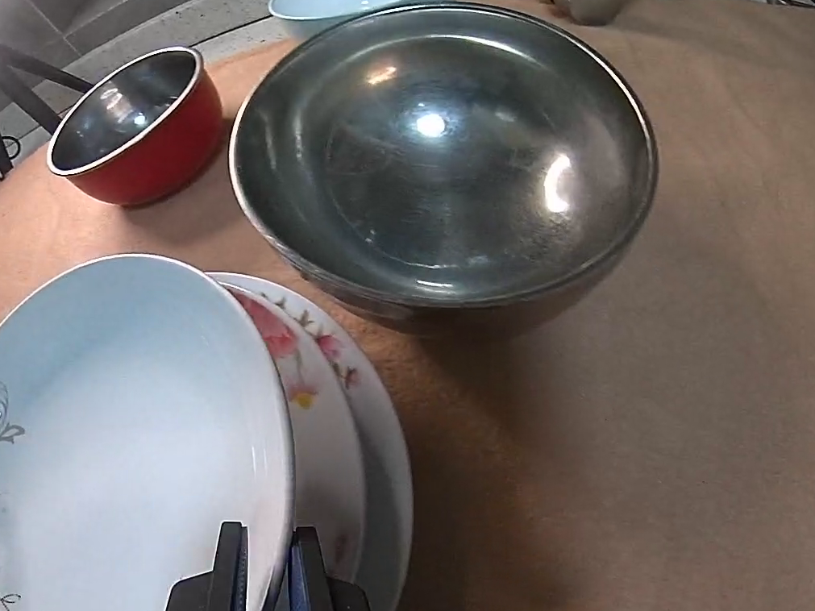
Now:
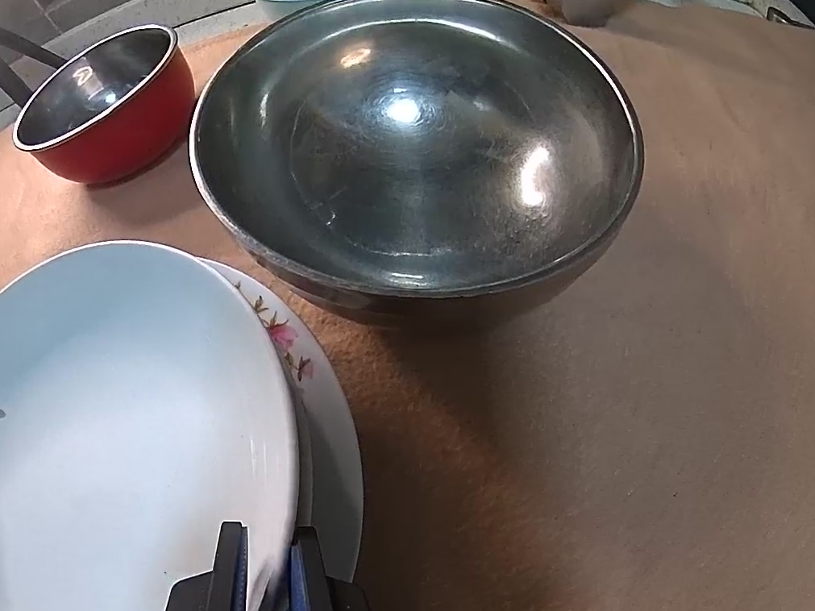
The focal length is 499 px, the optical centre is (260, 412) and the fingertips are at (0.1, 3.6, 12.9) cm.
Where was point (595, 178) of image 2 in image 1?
[614, 182]
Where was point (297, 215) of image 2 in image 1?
[335, 230]
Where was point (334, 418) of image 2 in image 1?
[381, 423]
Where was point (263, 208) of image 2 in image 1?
[303, 224]
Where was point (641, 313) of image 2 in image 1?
[664, 310]
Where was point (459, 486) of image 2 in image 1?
[499, 484]
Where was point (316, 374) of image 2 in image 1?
[362, 382]
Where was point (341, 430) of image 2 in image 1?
[388, 435]
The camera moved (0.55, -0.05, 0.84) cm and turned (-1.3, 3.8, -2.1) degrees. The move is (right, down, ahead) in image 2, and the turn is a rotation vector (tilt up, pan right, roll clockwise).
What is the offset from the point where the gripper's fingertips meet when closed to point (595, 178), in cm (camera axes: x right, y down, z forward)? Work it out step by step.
Match in image 1: (614, 182)
Lens distortion: too large to triangulate
Depth by eye ≈ 11.5 cm
Right of the camera ≈ 10.3 cm
Down from the camera ≈ -7.2 cm
Offset = (right, down, depth) - fingertips = (10.3, -7.2, 11.5) - (0.1, 3.6, 12.9) = (10.2, -10.8, -1.4) cm
Would closing now pinch that exact spot? no
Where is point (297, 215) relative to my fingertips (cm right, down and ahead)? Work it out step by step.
Match in image 1: (335, 230)
Lens distortion: too large to triangulate
Depth by eye ≈ 15.4 cm
Right of the camera ≈ 1.2 cm
Down from the camera ≈ -6.5 cm
Offset = (right, down, depth) - fingertips = (1.2, -6.5, 15.4) - (0.1, 3.6, 12.9) = (1.1, -10.1, 2.5) cm
Would closing now pinch that exact spot? no
